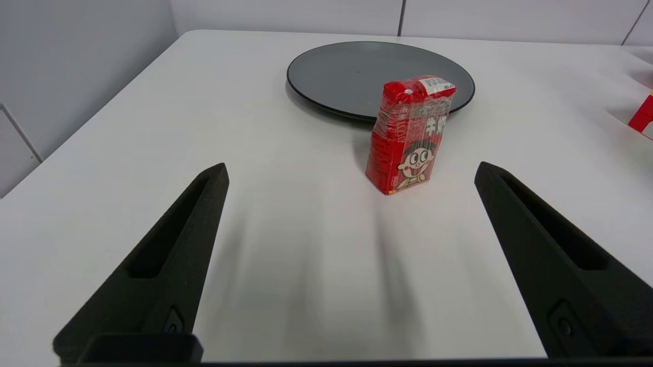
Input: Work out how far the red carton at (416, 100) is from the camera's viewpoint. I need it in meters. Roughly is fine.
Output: 0.22 meters
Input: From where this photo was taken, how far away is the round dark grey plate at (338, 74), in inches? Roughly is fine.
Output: 17 inches
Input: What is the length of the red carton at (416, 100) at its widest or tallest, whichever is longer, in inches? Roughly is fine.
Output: 4 inches
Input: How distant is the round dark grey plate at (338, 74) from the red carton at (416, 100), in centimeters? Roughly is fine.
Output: 23 centimeters
